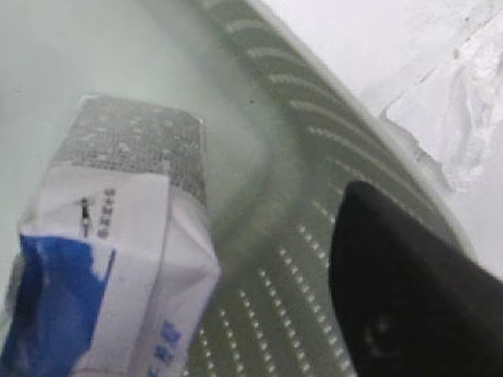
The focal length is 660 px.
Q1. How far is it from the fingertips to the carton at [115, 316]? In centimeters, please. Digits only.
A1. 1.5

